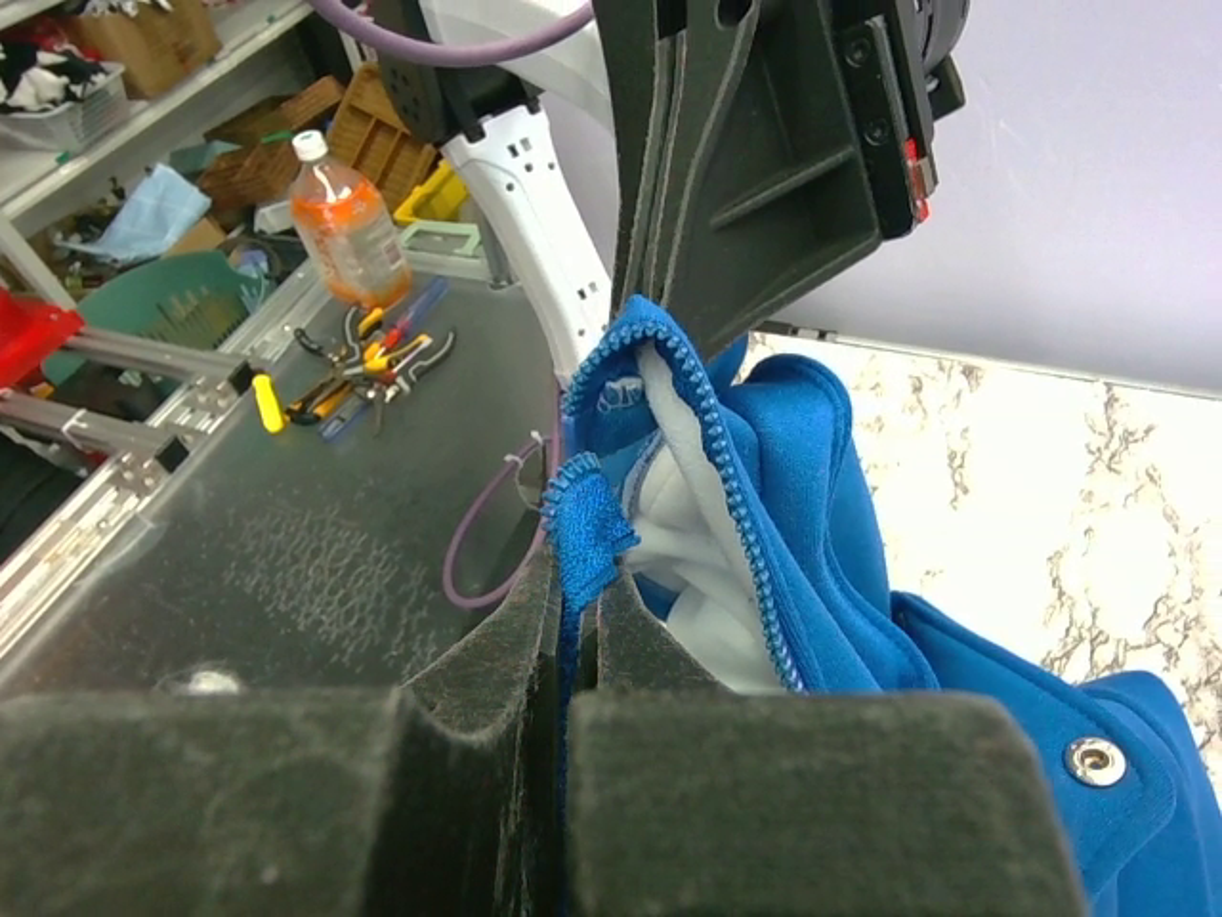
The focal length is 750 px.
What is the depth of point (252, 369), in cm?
83.9
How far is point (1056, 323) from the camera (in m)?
0.712
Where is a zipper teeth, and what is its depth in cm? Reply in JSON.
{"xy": [631, 335], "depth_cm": 13.9}
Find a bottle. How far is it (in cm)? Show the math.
Position in the image: (340, 218)
Edge pixels: (299, 134), (386, 308)
Size in the image = √((386 − 299)² + (308 − 134)²) = 195 px
True size ≈ 20.2 cm
Depth = focal length × true size / size in the image = 750 × 20.2 / 195 = 77.7 cm
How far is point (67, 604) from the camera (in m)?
0.672
